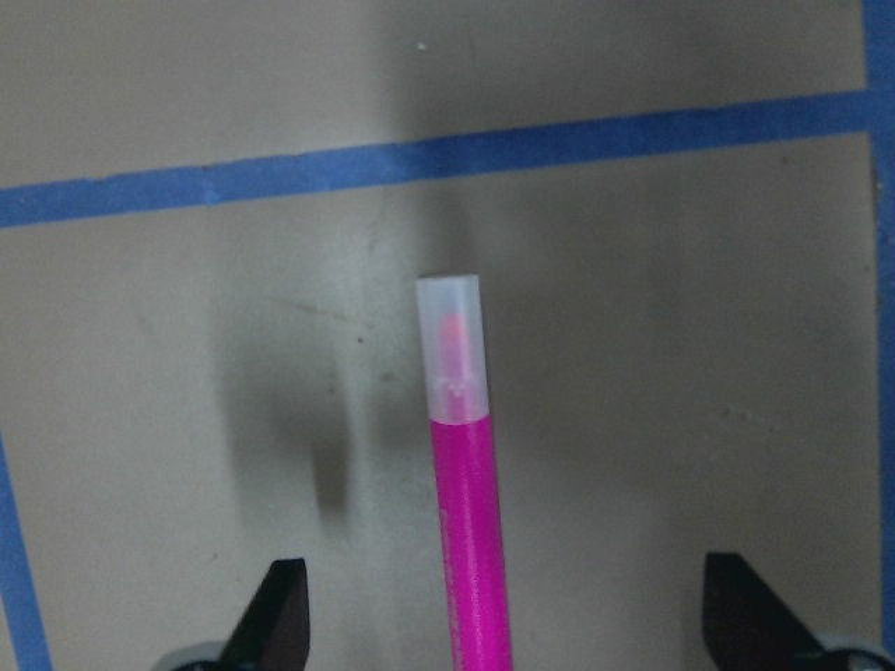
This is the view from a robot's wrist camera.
(1) What offset, measured in the gripper's frame, separates the fingertips from the pen in cm?
Solution: 0.7 cm left, then 0.9 cm up, then 1.2 cm forward
